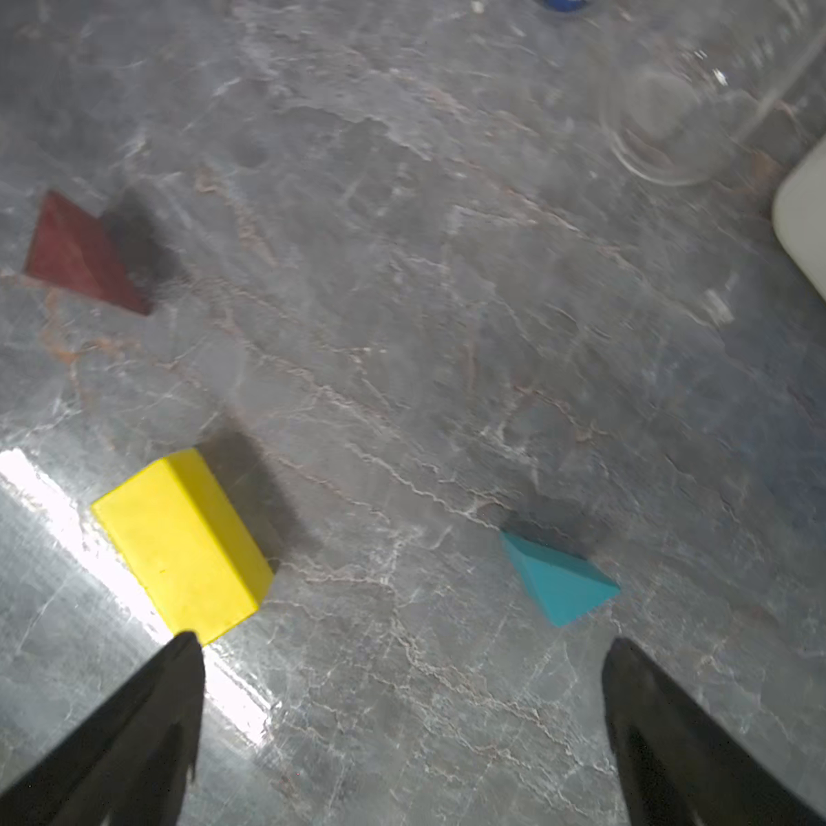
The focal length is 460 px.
The gap from the gripper tips to the yellow brick @ <184, 543> is around 3.8 inches.
